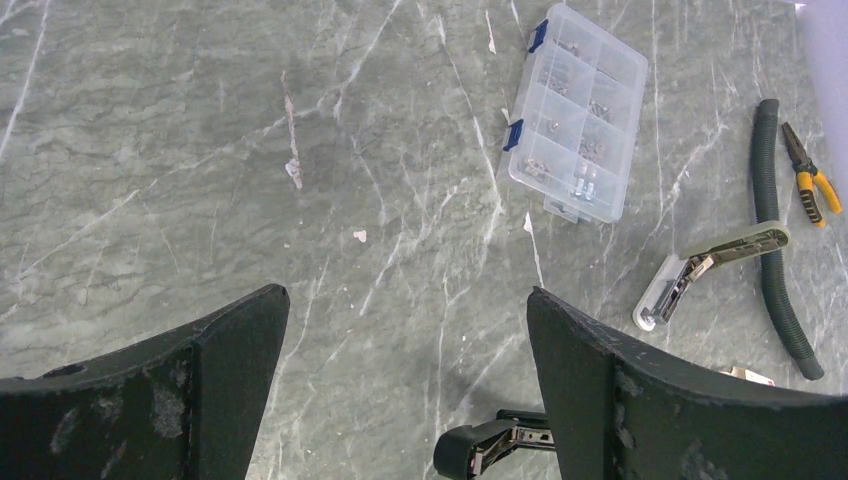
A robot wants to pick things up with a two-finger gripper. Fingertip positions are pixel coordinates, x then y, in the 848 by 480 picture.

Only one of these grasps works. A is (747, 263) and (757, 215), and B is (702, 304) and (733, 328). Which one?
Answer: A

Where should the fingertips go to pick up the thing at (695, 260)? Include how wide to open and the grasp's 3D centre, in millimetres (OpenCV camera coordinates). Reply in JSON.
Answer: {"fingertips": [[734, 224], [763, 258]], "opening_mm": 54, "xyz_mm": [344, -1, 451]}

